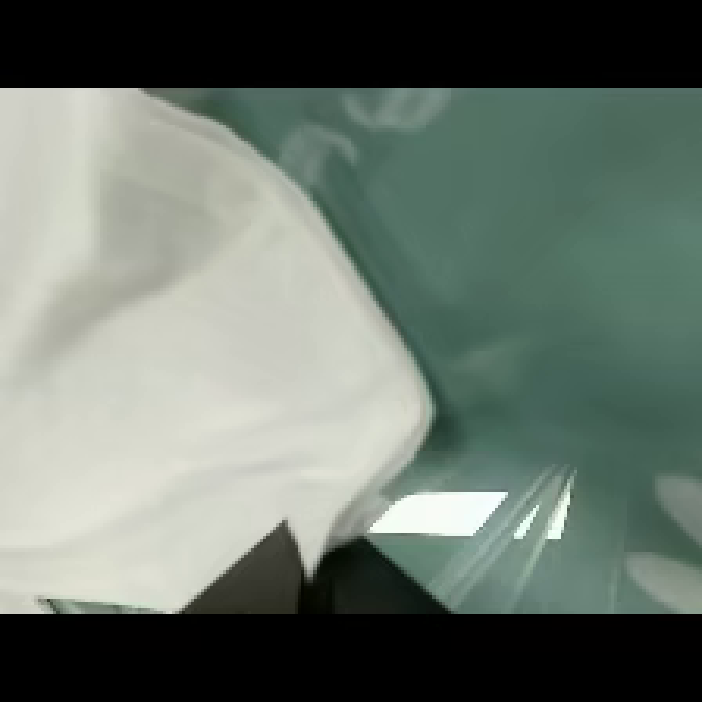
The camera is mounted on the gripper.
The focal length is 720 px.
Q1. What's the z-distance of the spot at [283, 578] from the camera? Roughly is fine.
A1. 15 centimetres

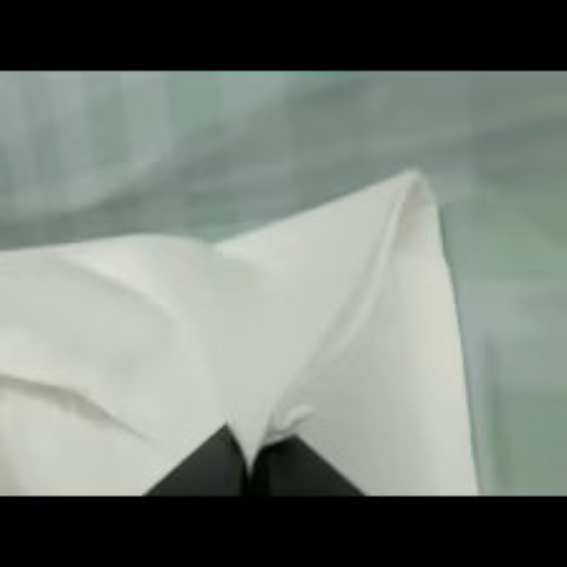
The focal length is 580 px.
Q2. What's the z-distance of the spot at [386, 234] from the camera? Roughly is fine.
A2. 23 centimetres

